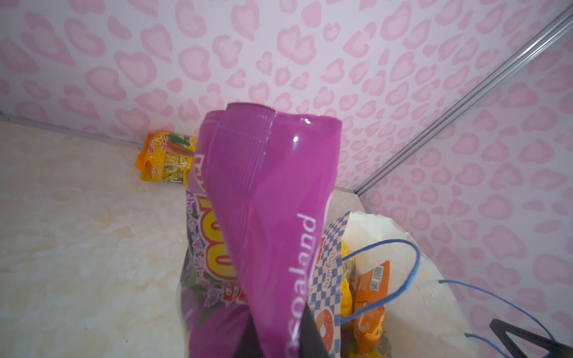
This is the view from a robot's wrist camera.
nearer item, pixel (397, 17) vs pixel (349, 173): Pixel (397, 17)
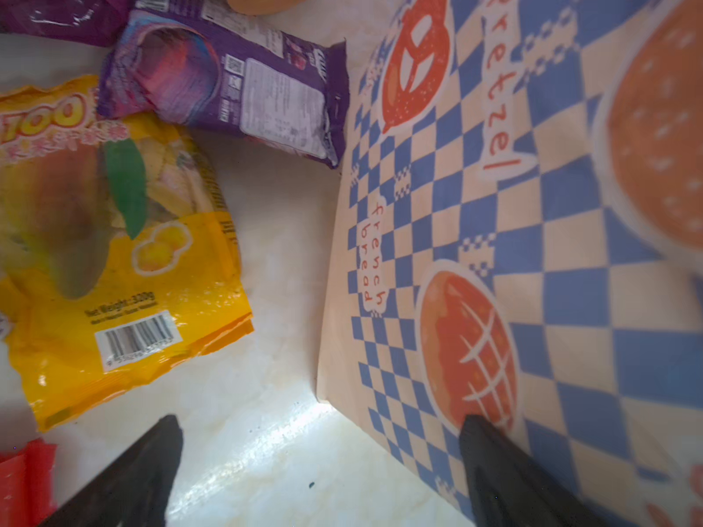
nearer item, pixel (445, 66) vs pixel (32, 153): Pixel (445, 66)
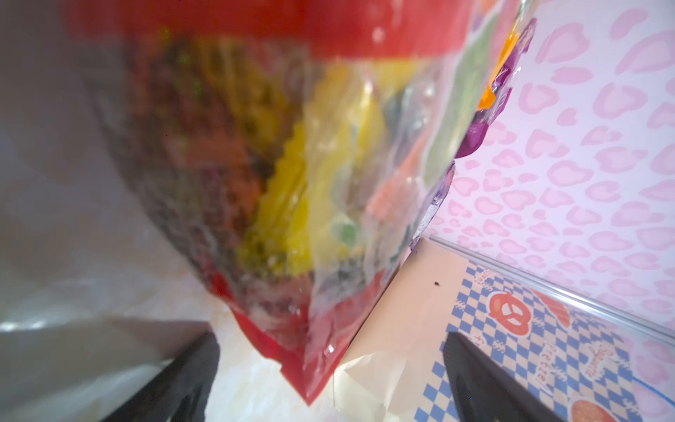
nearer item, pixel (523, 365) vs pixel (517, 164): Pixel (523, 365)
